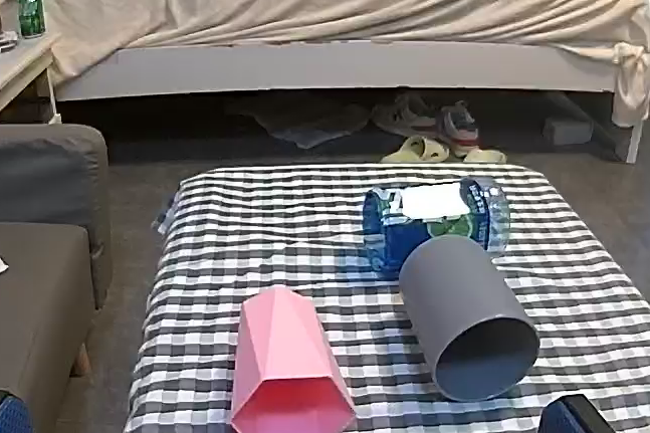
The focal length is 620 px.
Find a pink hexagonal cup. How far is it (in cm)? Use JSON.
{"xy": [292, 402], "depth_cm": 32.3}
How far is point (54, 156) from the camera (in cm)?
95.2
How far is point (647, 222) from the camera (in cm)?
152.6
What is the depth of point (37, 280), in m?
0.837
